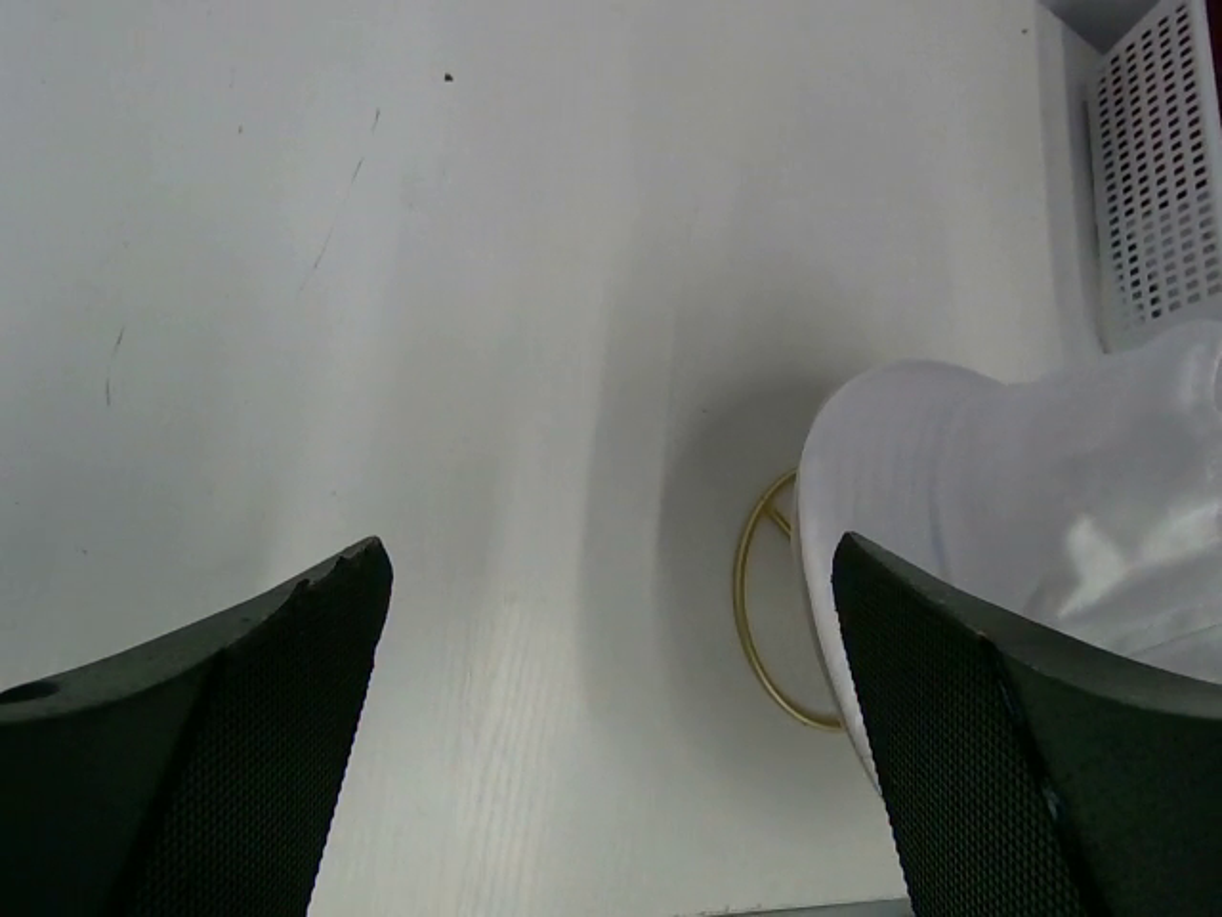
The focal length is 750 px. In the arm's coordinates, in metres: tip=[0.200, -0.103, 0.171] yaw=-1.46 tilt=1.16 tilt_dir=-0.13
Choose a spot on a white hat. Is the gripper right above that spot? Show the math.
White hat: pixel (1032, 478)
Where the gripper would land: (407, 589)
Error right in the image ≈ 0.157 m
Error up in the image ≈ 0.031 m
Image right, in the arm's axes = (cos(yaw), sin(yaw)) = (cos(-1.46), sin(-1.46)) = (0.111, -0.994)
Image up, in the arm's axes = (-sin(yaw), cos(yaw)) = (0.994, 0.111)
Move = error right × image right + error up × image up = 0.157 × (0.111, -0.994) + 0.031 × (0.994, 0.111) = (0.048, -0.153) m
Goal = tip + move = (0.200, -0.103) + (0.048, -0.153) = (0.248, -0.256) m
Length of the move = √(0.048² + (-0.153)²) = 0.160 m
Lined up (within 0.02 m)? 0.160 ≥ 0.02, so no
